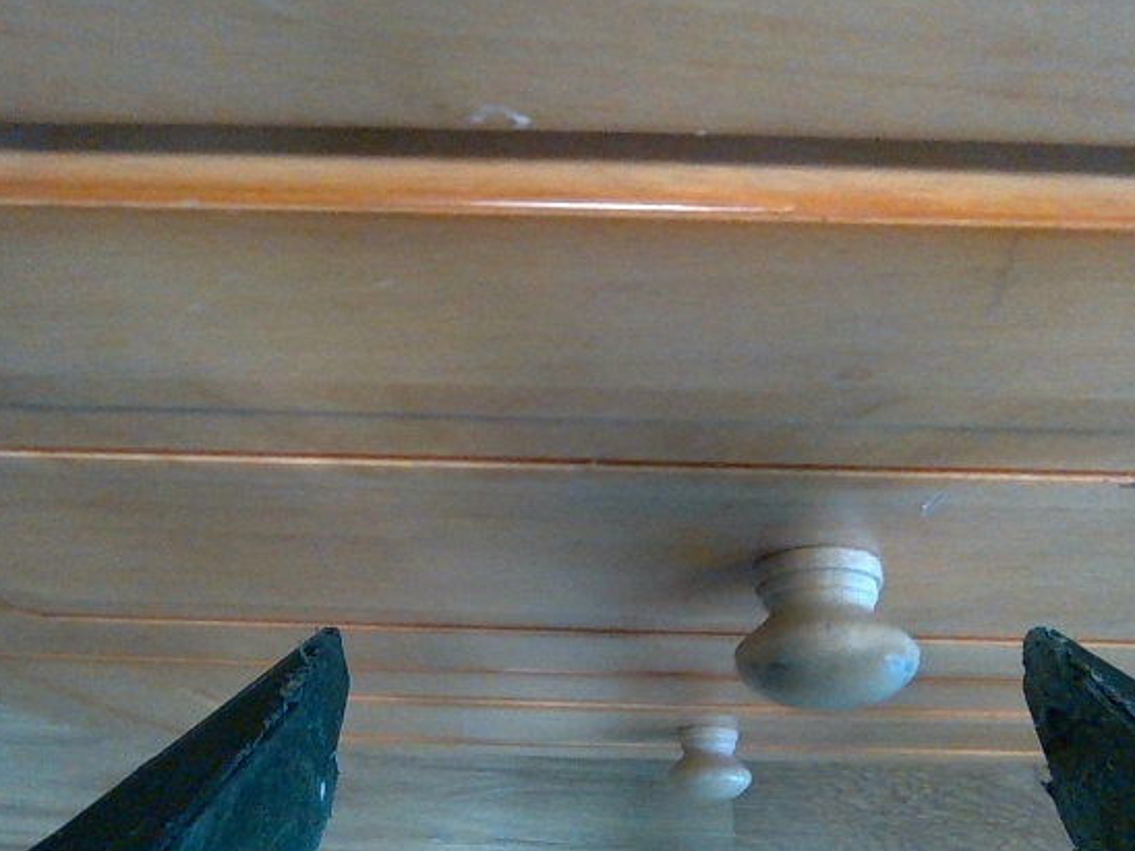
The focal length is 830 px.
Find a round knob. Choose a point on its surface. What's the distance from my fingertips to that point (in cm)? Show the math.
Where the fingertips would meet: pixel (669, 650), depth ≈ 10.0 cm
Round knob: pixel (821, 653), depth ≈ 10.7 cm
Forward = object depth - fingertip depth = 10.7 - 10.0 = 0.7 cm
Right of the fingertips ≈ 2.0 cm
Down from the fingertips ≈ 0.2 cm
Straight-line distance = sqrt(forward^2 + right^2 + down^2) = sqrt(0.7^2 + 2.0^2 + 0.2^2) = 2.1 cm
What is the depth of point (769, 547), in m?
0.113
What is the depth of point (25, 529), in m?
0.112
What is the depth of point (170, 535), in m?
0.112
